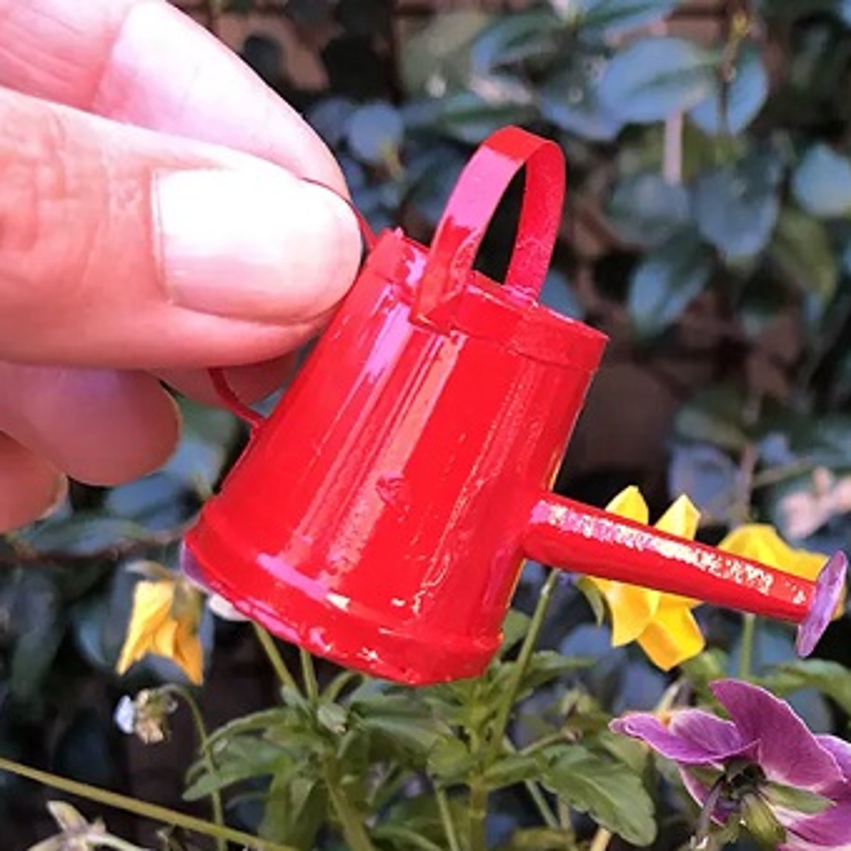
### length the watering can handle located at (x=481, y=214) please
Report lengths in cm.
1.5

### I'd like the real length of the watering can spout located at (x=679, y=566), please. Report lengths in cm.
2.2

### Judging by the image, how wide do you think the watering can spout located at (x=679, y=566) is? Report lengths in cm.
0.4

